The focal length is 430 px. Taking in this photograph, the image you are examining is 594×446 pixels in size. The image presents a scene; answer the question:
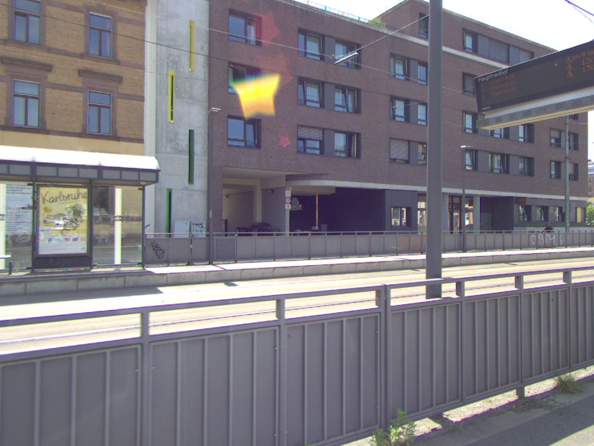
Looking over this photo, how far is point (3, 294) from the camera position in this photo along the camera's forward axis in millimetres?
9125

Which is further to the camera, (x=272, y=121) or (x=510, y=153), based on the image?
(x=510, y=153)

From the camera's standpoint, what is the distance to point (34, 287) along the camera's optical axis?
370 inches

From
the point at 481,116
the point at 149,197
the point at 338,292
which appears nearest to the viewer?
the point at 481,116

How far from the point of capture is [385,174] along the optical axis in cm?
3028

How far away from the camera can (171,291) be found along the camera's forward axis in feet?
32.3

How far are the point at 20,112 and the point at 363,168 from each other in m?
19.7

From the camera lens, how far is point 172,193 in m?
23.0

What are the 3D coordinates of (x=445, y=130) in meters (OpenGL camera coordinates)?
(11.52, 6.92, -33.45)

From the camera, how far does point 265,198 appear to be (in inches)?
1224

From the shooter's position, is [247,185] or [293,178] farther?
[247,185]

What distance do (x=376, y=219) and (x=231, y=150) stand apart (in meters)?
12.0

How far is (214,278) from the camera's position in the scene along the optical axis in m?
11.5

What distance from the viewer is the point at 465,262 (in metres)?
16.8

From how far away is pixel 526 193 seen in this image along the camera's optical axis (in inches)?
1537

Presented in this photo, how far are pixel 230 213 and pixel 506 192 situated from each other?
2391 cm

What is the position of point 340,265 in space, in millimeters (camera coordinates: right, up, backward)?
(1352, -1264, -13675)

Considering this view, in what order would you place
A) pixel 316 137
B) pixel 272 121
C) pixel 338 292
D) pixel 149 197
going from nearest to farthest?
pixel 338 292
pixel 149 197
pixel 272 121
pixel 316 137

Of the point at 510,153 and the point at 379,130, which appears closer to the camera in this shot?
the point at 379,130

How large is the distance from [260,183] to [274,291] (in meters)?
22.1

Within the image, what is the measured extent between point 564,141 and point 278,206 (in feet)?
82.9

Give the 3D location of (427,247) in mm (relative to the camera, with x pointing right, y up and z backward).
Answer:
(920, -169, -3055)

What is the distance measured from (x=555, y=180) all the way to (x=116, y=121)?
1541 inches
